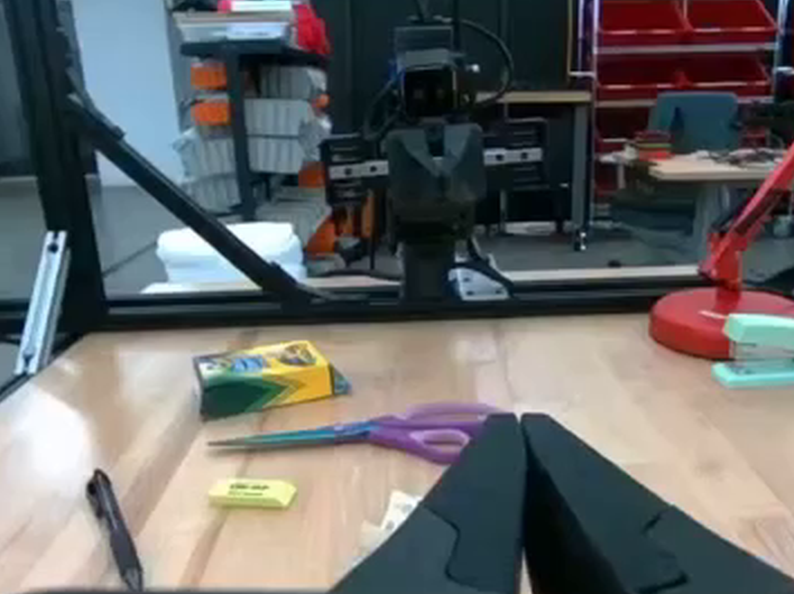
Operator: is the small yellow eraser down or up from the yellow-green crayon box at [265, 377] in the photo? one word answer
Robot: Down
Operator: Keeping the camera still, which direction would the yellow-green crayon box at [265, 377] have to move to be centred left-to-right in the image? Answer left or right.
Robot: Right
